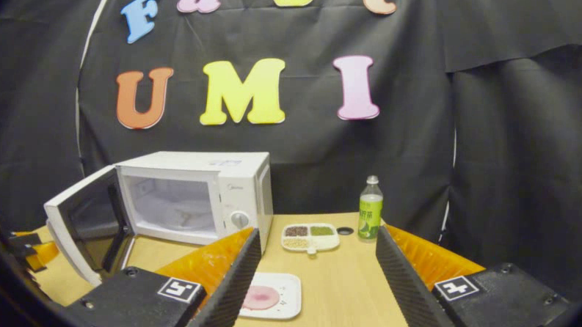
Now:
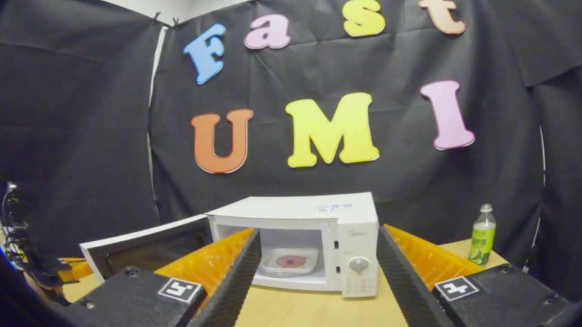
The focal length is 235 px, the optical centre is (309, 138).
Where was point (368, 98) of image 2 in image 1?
[281, 64]
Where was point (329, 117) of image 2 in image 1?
[242, 79]
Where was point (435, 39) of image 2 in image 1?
[361, 16]
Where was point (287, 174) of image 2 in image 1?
[198, 132]
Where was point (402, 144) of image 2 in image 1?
[308, 111]
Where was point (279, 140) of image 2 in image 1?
[193, 98]
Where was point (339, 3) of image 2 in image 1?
out of view
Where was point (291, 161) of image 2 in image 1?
[203, 119]
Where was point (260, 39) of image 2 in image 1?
[192, 4]
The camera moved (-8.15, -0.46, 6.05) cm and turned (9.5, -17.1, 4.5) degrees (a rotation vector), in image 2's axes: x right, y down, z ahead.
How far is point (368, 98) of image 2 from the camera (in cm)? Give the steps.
Match in image 1: (281, 64)
Lens distortion: too large to triangulate
Estimated depth ≈ 83.3 cm
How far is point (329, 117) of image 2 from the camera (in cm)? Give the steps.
Match in image 1: (242, 79)
Lens distortion: too large to triangulate
Estimated depth ≈ 85.5 cm
